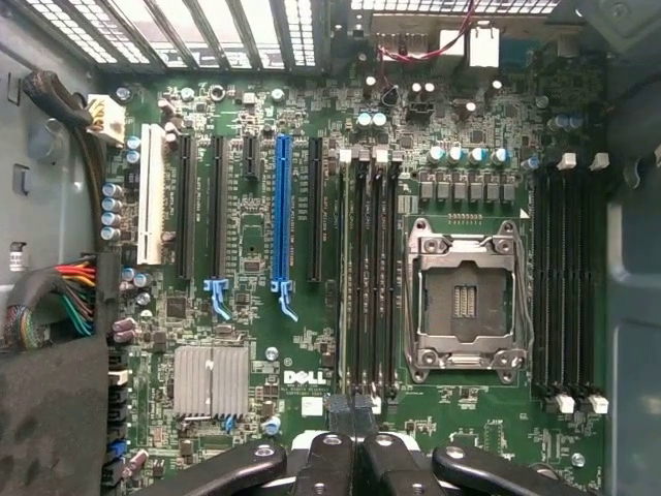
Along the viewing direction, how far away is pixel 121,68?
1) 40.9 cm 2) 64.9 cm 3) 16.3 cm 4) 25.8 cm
4
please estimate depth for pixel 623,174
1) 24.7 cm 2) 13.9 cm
1
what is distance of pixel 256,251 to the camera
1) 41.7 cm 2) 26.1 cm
2
